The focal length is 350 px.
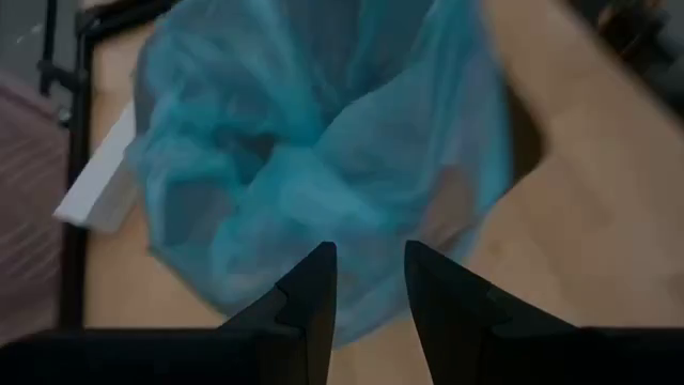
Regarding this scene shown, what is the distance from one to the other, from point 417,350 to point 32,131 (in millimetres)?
576

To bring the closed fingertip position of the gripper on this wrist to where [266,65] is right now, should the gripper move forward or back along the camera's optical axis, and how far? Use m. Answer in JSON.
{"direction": "forward", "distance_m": 0.109}

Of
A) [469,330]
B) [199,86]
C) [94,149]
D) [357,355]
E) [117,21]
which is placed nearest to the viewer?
[469,330]

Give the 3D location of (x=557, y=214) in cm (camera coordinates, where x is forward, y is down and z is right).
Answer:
(36.5, 2.0, 22.7)

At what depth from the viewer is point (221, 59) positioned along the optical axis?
0.720 feet

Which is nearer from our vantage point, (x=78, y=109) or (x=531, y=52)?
(x=531, y=52)

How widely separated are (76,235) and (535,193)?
574 mm

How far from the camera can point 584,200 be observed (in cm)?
36.6

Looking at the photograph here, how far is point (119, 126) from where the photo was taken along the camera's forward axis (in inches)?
18.39

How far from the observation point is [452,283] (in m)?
0.07

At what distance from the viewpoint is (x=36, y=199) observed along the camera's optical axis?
441 millimetres

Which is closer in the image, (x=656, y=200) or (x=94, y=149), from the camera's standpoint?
(x=656, y=200)

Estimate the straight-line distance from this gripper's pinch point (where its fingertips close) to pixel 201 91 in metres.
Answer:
0.17

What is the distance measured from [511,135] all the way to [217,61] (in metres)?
0.34

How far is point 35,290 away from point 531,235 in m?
0.58

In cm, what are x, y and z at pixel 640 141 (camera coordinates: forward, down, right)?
(38.0, -6.0, 32.9)

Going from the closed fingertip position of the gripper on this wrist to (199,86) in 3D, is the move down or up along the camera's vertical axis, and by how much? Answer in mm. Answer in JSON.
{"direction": "up", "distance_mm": 87}

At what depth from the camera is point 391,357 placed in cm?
33.9

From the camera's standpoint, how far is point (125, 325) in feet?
1.32

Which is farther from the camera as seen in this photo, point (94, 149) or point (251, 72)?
point (94, 149)

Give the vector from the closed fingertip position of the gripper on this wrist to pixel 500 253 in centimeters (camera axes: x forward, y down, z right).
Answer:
(25.0, 4.2, 15.3)

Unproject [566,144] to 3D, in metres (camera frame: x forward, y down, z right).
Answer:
(0.394, -0.058, 0.256)

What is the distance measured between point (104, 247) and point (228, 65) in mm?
370

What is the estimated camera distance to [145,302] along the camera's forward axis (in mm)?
411

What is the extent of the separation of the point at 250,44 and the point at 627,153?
0.41 meters

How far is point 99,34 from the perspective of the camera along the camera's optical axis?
640 millimetres

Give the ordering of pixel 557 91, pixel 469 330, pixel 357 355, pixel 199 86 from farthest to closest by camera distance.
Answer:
pixel 557 91, pixel 357 355, pixel 199 86, pixel 469 330
